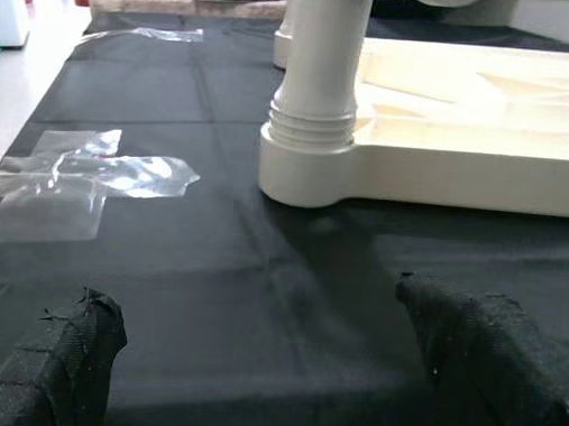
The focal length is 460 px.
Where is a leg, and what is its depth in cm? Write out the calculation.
Position in the image: (306, 138)
Opposite edges: (279, 90), (353, 98)
Size in pixels = √((353 − 279)² + (98 − 90)²) = 74 px
Physical size ≈ 3.6 cm
Distance from the camera = focal length × physical size / size in pixels = 460 × 3.6 / 74 = 22.4 cm
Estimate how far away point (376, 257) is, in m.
0.205
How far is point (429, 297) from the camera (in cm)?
9.4
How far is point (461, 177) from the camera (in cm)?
23.8
